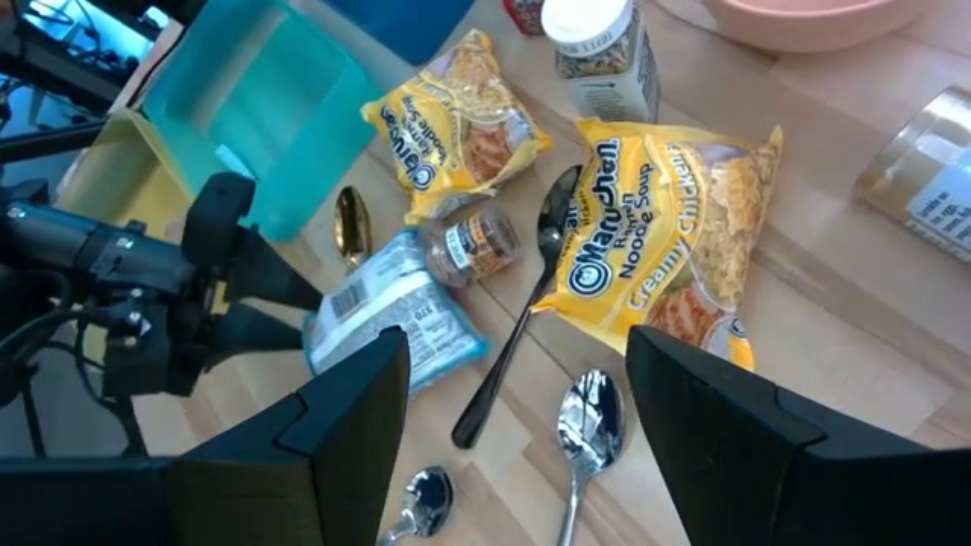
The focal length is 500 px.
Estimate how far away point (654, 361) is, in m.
0.092
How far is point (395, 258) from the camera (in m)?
0.357
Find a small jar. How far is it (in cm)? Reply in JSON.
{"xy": [595, 29], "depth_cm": 23.9}
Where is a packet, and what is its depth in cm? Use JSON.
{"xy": [672, 191], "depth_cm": 25.2}
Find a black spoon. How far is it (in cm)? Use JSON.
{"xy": [551, 225], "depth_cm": 31.8}
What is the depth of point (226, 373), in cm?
46.5
